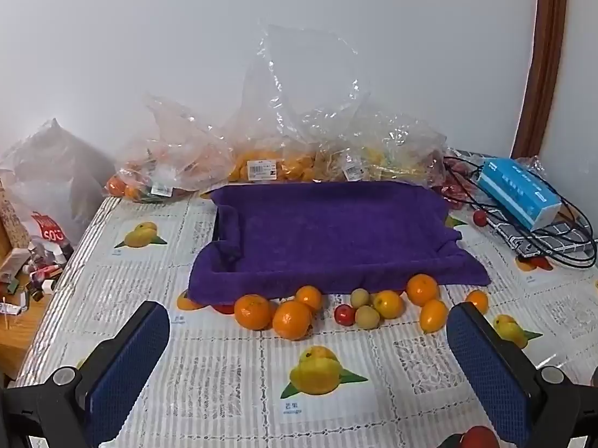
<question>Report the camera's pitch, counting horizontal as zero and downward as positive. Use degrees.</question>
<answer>37</answer>
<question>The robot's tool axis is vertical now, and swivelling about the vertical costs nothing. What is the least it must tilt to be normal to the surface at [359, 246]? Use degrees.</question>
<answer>1</answer>
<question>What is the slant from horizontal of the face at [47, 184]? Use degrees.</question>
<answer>80</answer>
